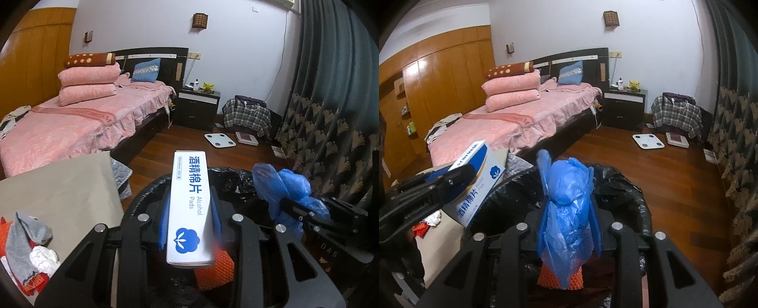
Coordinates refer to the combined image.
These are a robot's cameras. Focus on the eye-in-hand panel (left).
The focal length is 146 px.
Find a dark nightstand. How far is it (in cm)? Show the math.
Pixel: (196, 107)
Edges: (175, 104), (217, 112)
Apparent size = sqrt((217 - 175)^2 + (112 - 104)^2) = 43 px
Real size ≈ 50.4 cm
Depth = focal length * real size / apparent size = 146 * 50.4 / 43 = 171.1 cm
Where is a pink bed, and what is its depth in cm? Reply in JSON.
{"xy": [71, 123], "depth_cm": 62.8}
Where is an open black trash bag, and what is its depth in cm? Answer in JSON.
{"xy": [151, 192], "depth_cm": 27.9}
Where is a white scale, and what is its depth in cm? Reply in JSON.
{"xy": [220, 139], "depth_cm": 163.1}
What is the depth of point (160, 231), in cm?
7.1
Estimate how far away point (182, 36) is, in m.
1.512
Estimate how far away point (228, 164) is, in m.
1.283
